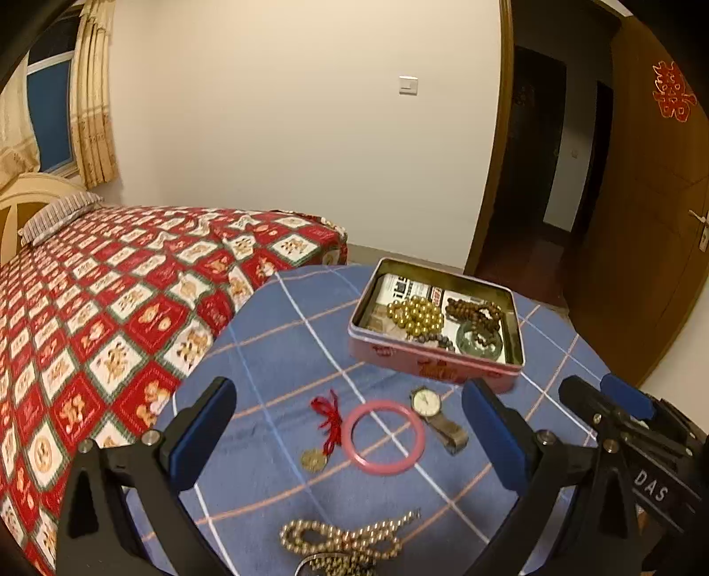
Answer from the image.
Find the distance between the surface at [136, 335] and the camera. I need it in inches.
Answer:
11.7 in
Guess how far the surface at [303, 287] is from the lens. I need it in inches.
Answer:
15.3 in
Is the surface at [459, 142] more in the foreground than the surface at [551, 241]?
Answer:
yep
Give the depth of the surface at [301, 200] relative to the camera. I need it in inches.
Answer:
58.7 in
